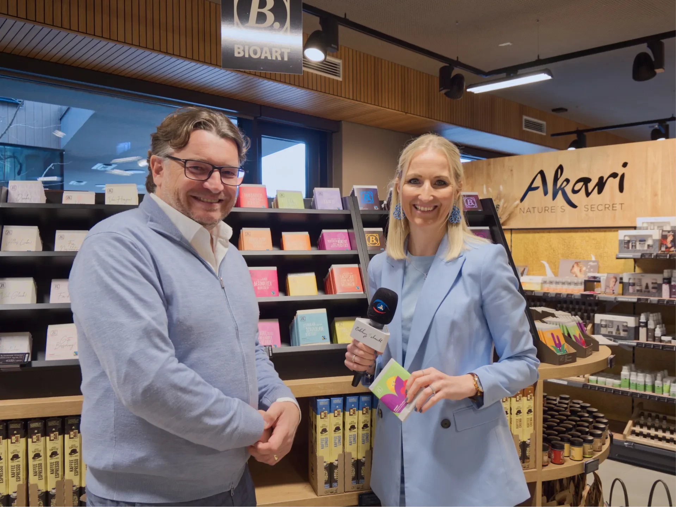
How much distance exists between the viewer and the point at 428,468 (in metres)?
1.62

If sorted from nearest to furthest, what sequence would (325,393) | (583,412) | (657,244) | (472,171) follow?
(325,393)
(583,412)
(657,244)
(472,171)

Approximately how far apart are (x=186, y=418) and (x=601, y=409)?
619 cm

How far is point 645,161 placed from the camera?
5.83 metres

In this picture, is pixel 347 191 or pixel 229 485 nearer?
pixel 229 485

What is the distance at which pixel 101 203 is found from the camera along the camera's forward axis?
260cm

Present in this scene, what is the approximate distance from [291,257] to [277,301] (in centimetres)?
33

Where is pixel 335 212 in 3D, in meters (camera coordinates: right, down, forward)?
(-0.01, -0.24, 2.84)

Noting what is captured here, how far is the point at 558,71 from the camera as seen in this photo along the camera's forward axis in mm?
7217

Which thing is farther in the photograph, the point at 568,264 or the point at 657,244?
the point at 568,264

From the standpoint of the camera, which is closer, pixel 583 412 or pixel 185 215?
pixel 185 215

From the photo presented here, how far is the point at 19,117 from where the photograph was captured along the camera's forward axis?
15.1 ft

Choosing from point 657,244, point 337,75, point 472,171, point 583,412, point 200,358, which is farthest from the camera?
point 472,171

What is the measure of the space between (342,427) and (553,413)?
1.58 meters

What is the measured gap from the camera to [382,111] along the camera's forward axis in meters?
6.55

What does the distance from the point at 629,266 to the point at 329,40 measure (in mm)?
4377

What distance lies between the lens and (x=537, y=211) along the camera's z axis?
6737mm

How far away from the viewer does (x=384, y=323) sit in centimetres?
155

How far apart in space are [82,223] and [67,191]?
21 cm

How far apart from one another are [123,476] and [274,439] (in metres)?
0.38

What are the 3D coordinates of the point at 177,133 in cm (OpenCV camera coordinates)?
(-45, -33, 136)

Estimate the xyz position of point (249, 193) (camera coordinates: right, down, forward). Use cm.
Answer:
(-50, -34, 278)

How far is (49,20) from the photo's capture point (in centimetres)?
394
